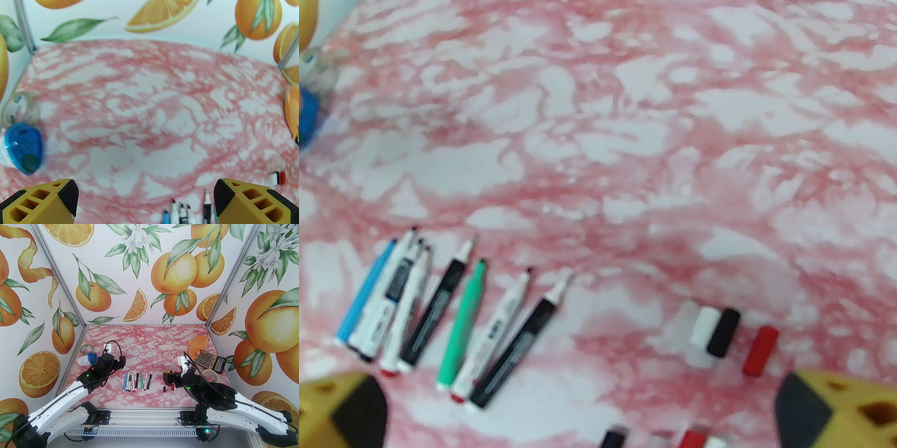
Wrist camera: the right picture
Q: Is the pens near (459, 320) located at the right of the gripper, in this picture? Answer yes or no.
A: No.
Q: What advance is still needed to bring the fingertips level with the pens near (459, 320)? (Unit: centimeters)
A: 20.9 cm.
